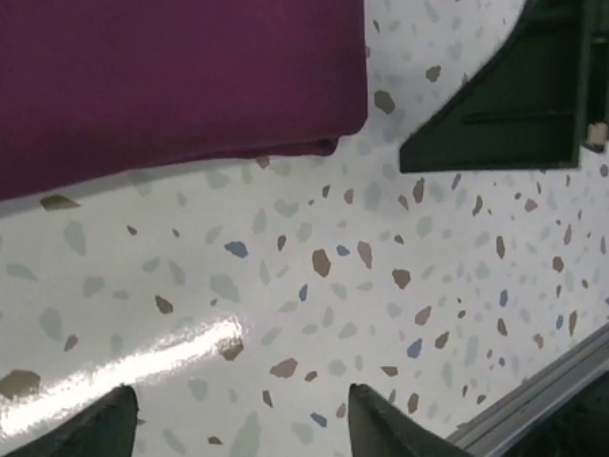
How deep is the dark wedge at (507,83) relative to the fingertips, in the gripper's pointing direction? 5.9 inches
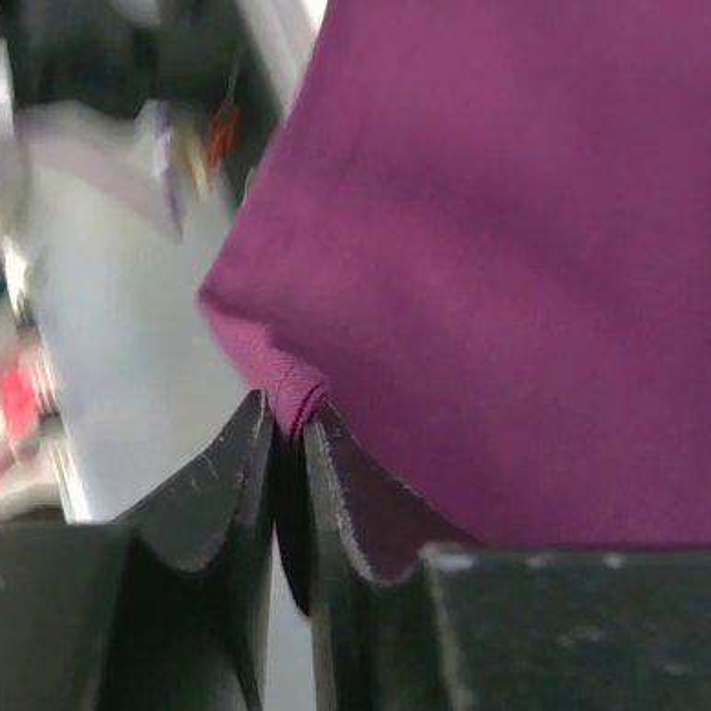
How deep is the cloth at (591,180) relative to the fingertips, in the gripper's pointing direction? 3.3 inches
